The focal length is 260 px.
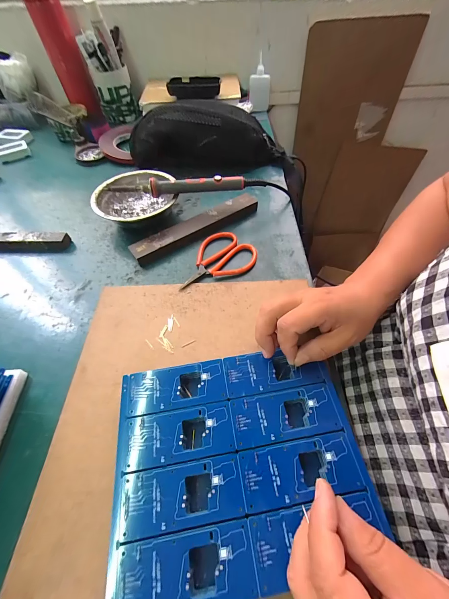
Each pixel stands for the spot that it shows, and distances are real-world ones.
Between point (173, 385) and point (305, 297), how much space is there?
14.9cm

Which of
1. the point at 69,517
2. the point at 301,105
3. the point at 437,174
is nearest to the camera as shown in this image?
the point at 69,517

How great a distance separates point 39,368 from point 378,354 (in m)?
0.35

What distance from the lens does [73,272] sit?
36.9 cm

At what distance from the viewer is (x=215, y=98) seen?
0.53 meters

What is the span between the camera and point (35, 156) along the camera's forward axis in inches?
22.43

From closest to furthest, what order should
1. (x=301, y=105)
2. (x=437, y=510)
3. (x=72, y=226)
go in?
1. (x=437, y=510)
2. (x=72, y=226)
3. (x=301, y=105)

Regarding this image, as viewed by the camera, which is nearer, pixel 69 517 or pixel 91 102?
pixel 69 517

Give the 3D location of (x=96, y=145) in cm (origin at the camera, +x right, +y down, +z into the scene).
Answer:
(-26.6, -32.1, 55.5)

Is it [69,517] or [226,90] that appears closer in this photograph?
[69,517]

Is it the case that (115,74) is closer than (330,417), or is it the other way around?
(330,417)

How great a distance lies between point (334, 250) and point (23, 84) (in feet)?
3.30

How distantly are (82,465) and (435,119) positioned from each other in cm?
99.6

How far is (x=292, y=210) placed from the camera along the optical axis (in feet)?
1.39

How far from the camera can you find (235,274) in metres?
0.34

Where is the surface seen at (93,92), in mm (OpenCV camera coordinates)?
(-290, -462, 595)

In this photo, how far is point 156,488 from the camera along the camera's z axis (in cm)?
19.7

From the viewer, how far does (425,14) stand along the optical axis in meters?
0.49

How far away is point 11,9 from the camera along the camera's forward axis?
539 millimetres

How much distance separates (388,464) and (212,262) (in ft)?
0.94

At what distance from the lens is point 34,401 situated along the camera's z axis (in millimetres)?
265

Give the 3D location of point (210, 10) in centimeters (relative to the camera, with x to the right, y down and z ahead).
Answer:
(-2.6, -57.9, 52.6)

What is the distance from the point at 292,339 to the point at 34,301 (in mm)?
319
